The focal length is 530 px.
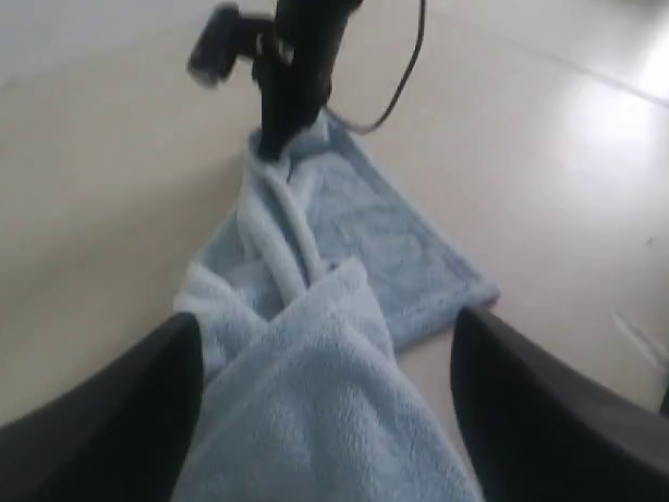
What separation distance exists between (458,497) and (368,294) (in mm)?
143

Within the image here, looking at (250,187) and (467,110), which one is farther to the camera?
(467,110)

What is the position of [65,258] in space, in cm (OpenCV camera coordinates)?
(-20.8, 0.6, 41.6)

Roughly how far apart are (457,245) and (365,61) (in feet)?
1.045

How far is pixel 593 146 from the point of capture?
23.18 inches

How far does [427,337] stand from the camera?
405 mm

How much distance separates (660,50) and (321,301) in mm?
703

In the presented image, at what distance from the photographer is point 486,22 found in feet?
2.529

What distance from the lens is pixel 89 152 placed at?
0.502 meters

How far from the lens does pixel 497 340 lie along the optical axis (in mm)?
101

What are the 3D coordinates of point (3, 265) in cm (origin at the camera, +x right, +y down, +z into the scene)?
(-24.9, 1.0, 40.7)

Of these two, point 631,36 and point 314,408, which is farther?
point 631,36

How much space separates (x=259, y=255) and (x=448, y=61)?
0.429 metres

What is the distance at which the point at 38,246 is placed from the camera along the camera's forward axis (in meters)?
0.421

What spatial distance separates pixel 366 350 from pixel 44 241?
0.904 feet

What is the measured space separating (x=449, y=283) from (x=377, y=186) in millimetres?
126

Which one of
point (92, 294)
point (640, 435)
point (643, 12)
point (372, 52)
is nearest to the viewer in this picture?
point (640, 435)

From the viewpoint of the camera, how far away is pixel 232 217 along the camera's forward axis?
0.454 metres

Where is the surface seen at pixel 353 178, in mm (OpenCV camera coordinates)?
(19, -72, 522)

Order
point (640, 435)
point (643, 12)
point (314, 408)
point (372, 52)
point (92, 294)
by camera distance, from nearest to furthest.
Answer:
point (640, 435) < point (314, 408) < point (92, 294) < point (372, 52) < point (643, 12)

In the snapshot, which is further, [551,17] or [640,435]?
[551,17]

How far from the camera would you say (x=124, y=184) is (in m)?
0.478

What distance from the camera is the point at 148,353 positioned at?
3.69 inches
